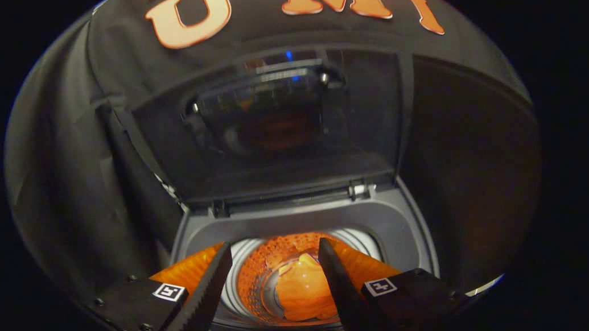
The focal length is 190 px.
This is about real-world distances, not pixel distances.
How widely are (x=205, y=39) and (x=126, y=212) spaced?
750 mm

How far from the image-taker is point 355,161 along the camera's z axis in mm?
245

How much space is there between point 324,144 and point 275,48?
458 mm

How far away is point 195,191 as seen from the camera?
10.45 inches

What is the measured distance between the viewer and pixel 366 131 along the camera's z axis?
8.89 inches

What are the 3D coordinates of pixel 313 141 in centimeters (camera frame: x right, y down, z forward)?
(2.4, -3.4, 23.3)

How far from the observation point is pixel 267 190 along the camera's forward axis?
26.1cm

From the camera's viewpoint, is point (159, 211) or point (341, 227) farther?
point (159, 211)

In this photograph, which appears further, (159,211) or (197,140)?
(159,211)

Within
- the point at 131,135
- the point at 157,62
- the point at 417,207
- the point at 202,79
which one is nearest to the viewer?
the point at 202,79

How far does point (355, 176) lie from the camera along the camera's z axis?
0.834 ft

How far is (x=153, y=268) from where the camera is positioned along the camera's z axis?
1.495ft

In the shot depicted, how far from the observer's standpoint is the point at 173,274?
0.074 meters

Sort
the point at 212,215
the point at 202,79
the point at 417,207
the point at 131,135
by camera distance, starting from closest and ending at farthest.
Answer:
the point at 202,79
the point at 417,207
the point at 212,215
the point at 131,135

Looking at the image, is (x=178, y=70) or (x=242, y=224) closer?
(x=242, y=224)

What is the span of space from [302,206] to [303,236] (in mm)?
75

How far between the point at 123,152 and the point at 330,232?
2.555 ft

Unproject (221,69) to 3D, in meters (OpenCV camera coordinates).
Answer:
(-0.083, -0.134, 0.183)

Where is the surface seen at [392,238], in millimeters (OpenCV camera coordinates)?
(147, 119, 228)

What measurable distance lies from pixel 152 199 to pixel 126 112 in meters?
0.451

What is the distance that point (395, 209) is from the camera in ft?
0.751

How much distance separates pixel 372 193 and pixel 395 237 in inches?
3.32

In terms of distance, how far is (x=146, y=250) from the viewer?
47.3 cm
